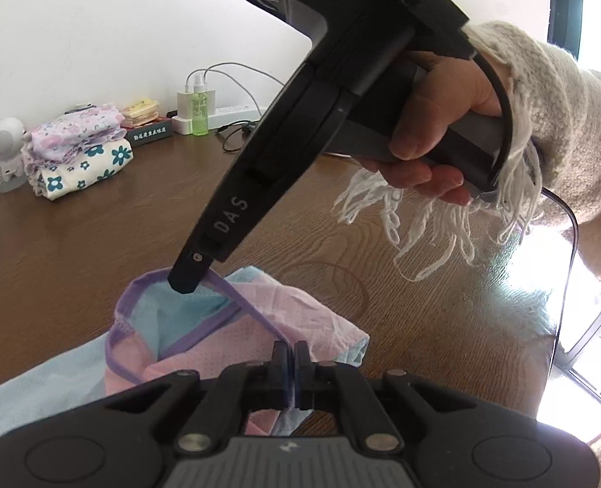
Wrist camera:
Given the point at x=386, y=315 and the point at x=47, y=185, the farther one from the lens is the point at x=47, y=185.
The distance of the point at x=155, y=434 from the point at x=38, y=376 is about 0.18 metres.
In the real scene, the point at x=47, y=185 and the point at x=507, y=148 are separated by 0.49 metres, point to point.
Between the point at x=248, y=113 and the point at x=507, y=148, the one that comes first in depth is the point at x=507, y=148.
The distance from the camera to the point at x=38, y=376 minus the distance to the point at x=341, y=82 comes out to 0.06 metres.
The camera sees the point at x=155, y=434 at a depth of 0.06 metres.
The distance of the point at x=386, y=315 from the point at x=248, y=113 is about 0.59 metres.
